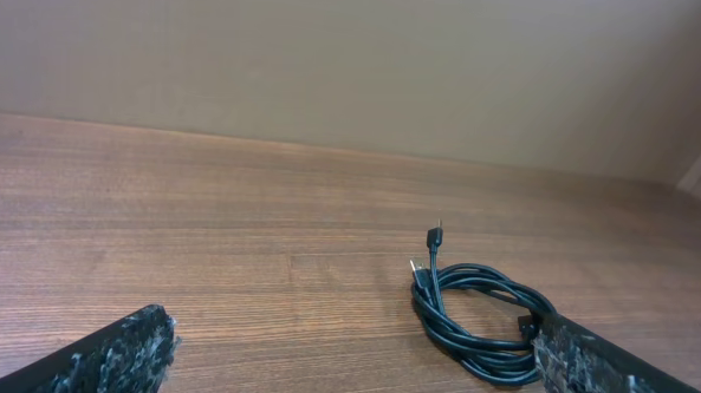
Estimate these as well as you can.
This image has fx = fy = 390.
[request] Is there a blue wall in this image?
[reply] no
